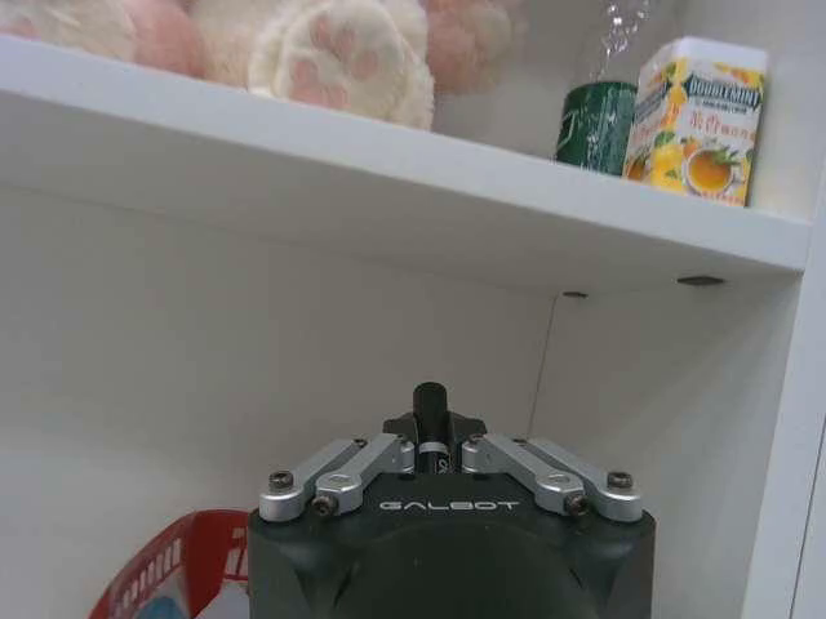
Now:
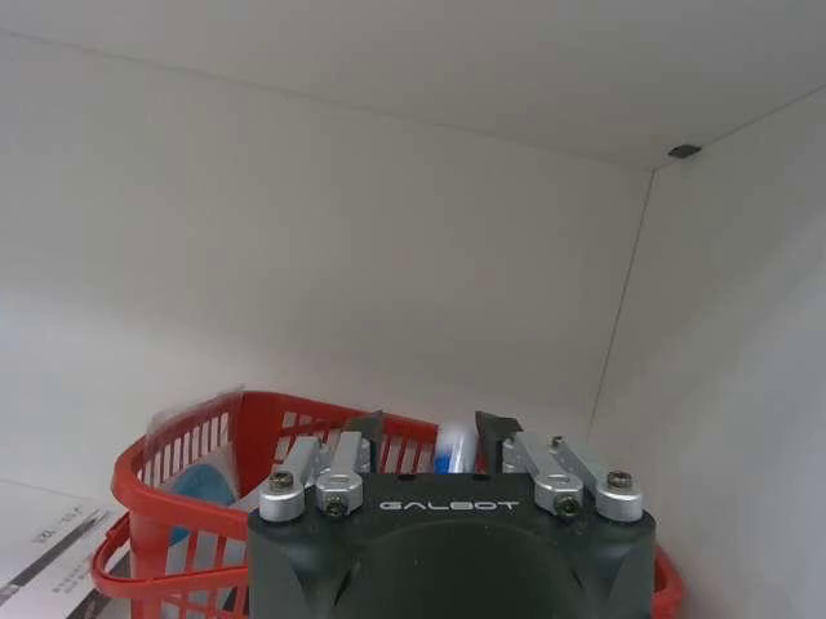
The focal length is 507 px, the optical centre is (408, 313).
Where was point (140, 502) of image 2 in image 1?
out of view
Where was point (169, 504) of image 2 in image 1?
out of view
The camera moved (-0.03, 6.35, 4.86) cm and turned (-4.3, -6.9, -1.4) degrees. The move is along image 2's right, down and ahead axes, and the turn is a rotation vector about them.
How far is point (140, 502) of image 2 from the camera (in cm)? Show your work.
Match in image 1: out of view, so can't triangulate
Depth ~ 20.7 cm
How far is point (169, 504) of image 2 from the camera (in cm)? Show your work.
Match in image 1: out of view, so can't triangulate
Depth ~ 20.0 cm
